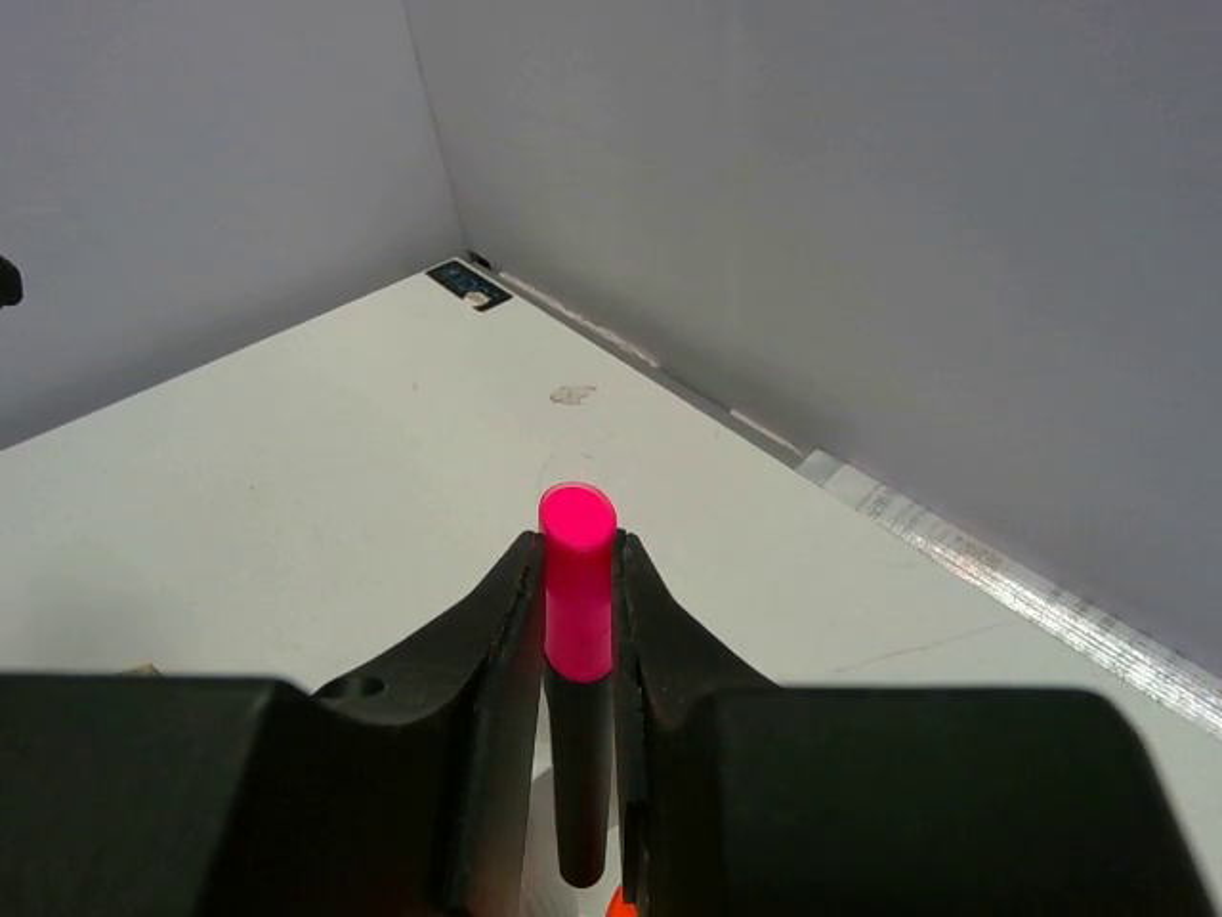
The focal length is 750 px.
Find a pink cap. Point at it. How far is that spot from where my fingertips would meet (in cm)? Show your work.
Where the fingertips would meet: at (579, 553), depth ≈ 14.9 cm
Pink cap: at (579, 524), depth ≈ 14.2 cm
Forward = object depth − fingertip depth = 14.2 − 14.9 = -0.7 cm
Right of the fingertips ≈ 0.0 cm
Down from the fingertips ≈ -0.6 cm
Straight-line distance = √(forward² + right² + down²) = √((-0.7)² + 0.0² + (-0.6)²) = 0.9 cm
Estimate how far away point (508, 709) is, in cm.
8.7
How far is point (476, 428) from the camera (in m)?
0.516
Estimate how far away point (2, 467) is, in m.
0.546
